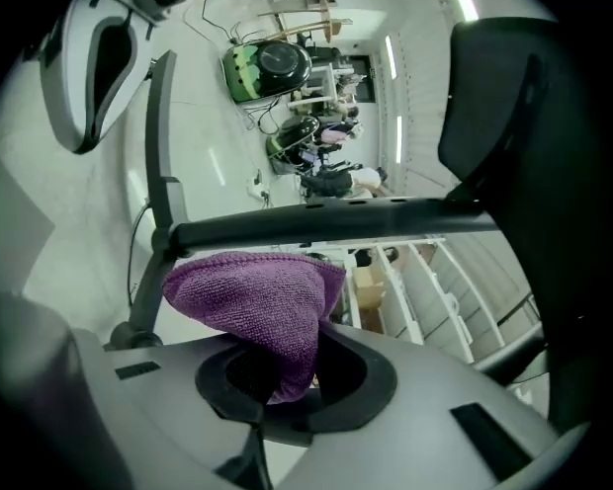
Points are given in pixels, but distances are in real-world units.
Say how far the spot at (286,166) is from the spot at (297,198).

4 ft.

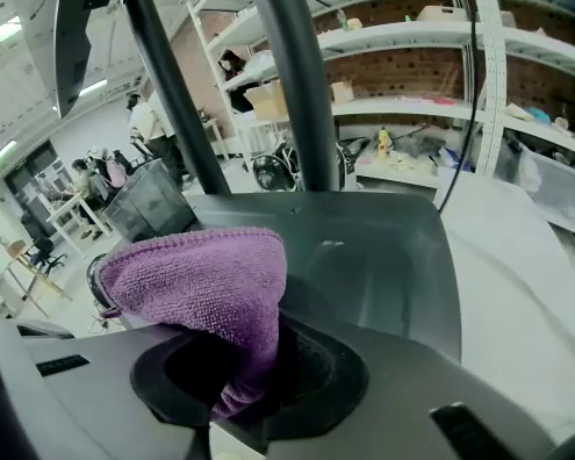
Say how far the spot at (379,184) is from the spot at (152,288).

5 ft.

